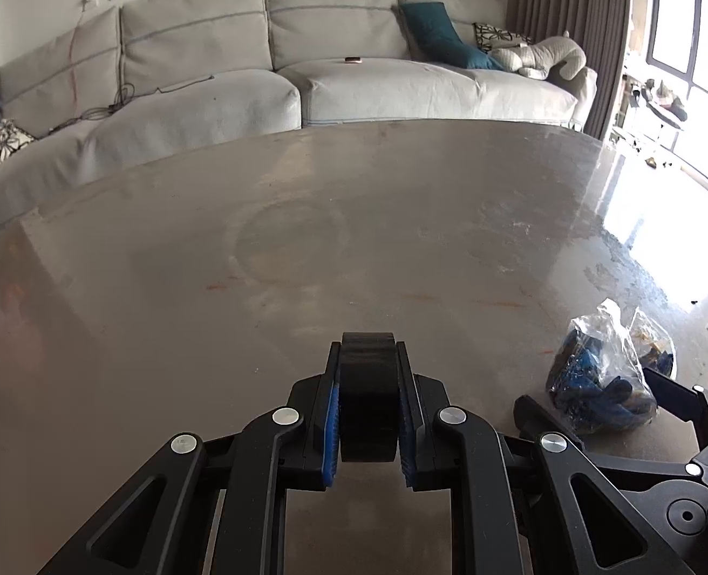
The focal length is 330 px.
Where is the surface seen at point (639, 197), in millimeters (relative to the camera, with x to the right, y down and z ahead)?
(484, -149, 391)

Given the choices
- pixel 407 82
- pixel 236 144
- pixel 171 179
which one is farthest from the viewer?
pixel 407 82

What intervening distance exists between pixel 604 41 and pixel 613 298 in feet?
7.123

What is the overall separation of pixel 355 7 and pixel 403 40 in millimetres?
318

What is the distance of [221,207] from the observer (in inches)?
12.45

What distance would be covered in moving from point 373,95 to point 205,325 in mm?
1061

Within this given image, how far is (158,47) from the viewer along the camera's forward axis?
3.335 ft

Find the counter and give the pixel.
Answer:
(310,248)

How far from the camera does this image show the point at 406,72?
1031mm

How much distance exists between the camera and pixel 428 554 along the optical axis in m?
0.115

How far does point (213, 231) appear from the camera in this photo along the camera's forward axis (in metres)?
0.287

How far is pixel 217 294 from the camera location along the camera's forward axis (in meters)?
0.232

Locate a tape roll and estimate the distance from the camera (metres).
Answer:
[367, 394], 0.097 metres

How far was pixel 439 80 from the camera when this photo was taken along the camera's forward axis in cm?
106.1

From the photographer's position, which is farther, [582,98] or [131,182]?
[582,98]

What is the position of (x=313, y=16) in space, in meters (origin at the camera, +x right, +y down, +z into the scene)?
(-0.211, -1.316, 1.211)

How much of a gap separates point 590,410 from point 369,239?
0.693 feet

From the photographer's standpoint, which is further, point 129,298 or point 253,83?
point 253,83

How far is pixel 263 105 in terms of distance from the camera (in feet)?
2.987
